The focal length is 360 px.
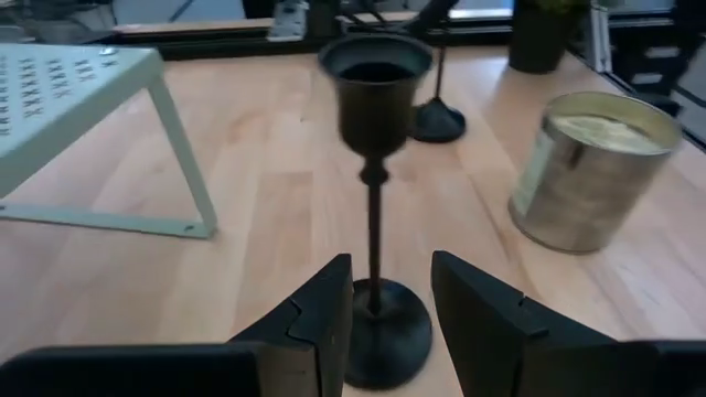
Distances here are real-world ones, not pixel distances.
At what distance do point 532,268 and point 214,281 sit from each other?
21.9 centimetres

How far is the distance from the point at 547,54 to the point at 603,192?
31.4 cm

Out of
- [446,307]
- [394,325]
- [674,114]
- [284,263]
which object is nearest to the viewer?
[446,307]

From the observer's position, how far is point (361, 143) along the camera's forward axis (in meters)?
0.105

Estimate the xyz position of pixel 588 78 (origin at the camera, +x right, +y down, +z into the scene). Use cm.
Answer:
(30.3, -16.2, 46.1)

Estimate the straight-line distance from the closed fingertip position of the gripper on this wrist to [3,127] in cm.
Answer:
15.3

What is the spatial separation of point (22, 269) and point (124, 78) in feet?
0.613

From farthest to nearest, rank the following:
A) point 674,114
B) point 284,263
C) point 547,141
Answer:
point 674,114, point 284,263, point 547,141

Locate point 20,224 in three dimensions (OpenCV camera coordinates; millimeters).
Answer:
(-275, 18, 290)

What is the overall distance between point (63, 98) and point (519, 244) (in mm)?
279

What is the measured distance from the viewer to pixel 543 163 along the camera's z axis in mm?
236

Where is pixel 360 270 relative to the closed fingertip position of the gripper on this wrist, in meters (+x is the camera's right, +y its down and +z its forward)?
(-0.007, 0.028, 0.139)

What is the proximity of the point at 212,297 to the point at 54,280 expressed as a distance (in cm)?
11.7

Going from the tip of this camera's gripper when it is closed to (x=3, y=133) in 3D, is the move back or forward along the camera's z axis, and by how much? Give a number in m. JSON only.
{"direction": "forward", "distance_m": 0.021}

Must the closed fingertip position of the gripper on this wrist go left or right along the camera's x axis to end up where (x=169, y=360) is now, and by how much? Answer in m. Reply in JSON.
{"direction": "left", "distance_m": 0.029}

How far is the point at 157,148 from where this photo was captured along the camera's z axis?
1.188 ft

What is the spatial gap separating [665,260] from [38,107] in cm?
37.1

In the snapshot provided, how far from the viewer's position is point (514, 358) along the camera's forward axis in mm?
61

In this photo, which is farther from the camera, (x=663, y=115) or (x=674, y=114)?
(x=674, y=114)

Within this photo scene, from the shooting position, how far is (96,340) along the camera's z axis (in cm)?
21.5

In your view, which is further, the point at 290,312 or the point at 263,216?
the point at 263,216

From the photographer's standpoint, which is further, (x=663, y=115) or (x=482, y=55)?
(x=482, y=55)

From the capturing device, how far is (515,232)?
10.68 inches

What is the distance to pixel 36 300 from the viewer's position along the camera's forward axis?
236mm

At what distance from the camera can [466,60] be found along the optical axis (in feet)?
1.672

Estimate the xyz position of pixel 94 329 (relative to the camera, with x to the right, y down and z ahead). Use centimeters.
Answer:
(-16.3, 7.9, 22.0)

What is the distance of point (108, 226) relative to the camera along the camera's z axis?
28.2 centimetres
